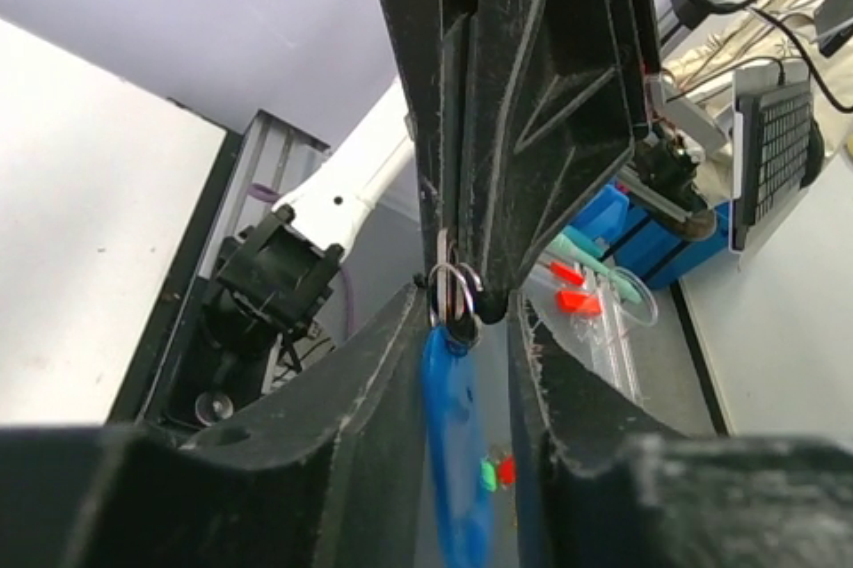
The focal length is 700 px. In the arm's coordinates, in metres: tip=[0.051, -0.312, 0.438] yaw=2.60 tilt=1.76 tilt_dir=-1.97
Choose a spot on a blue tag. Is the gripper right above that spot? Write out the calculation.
Blue tag: pixel (455, 444)
Going straight down, the gripper lands at: (466, 301)
Error right in the image ≈ 0.005 m
Error up in the image ≈ -0.030 m
Image right, in the arm's axes = (cos(yaw), sin(yaw)) = (cos(2.60), sin(2.60)) = (-0.857, 0.516)
Image up, in the arm's axes = (-sin(yaw), cos(yaw)) = (-0.516, -0.857)
Move = error right · image right + error up · image up = 0.005 · (-0.857, 0.516) + (-0.030) · (-0.516, -0.857) = (0.011, 0.028) m
Target = tip + move = (0.051, -0.312) + (0.011, 0.028) = (0.062, -0.284) m
Length of the move = √(0.011² + 0.028²) = 0.030 m
Lined up (within 0.02 m)? 0.030 ≥ 0.02, so no
